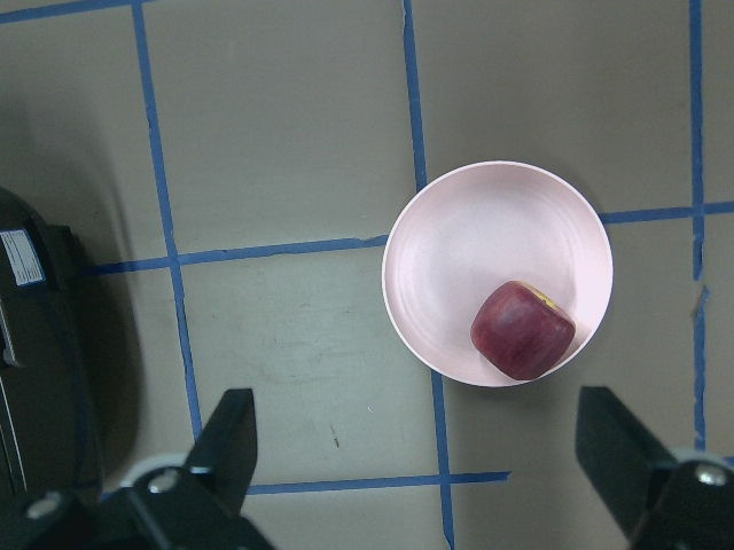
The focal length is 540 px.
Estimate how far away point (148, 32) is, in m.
0.47
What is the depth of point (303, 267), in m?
0.50
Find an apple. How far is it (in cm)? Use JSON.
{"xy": [521, 331], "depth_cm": 41.2}
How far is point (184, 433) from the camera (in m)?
0.53
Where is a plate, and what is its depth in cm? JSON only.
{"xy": [458, 262], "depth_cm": 47.9}
